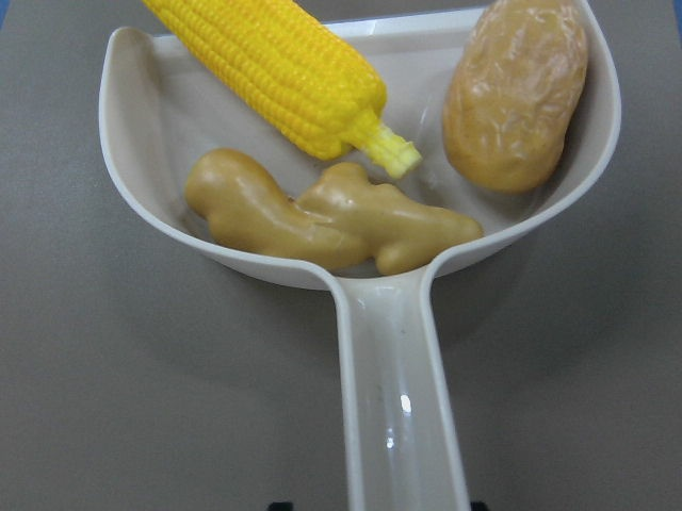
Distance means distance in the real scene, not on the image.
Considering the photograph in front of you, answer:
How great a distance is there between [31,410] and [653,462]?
0.269m

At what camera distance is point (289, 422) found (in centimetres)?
21.5

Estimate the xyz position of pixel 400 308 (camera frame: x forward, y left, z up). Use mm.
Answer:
(178, -21, -18)

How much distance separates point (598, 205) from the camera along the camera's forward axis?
24.2cm

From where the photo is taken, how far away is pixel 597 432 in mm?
210

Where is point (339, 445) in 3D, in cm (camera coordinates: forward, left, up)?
(21.2, 0.1, -8.0)

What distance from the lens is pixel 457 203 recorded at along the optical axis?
0.243 m

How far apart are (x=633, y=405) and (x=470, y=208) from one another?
4.41 inches

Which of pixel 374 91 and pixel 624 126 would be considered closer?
pixel 374 91

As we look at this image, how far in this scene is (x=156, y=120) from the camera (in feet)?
0.833

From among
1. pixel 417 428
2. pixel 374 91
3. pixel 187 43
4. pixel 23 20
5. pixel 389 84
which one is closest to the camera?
pixel 417 428

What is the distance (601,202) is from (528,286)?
0.192 ft

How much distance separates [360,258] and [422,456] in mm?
85

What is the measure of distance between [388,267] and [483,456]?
0.089m

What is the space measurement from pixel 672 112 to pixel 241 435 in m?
0.268

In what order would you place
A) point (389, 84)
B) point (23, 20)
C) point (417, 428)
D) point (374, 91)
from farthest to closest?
1. point (23, 20)
2. point (389, 84)
3. point (374, 91)
4. point (417, 428)

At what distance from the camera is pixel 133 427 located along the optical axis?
0.709 ft

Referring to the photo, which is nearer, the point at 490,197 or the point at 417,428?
the point at 417,428

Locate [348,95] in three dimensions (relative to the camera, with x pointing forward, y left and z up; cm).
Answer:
(21.4, -0.3, 7.0)

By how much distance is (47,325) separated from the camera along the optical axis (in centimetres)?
23.1

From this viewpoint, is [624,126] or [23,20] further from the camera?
[23,20]

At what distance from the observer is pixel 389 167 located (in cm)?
22.1

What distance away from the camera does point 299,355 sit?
0.224 metres
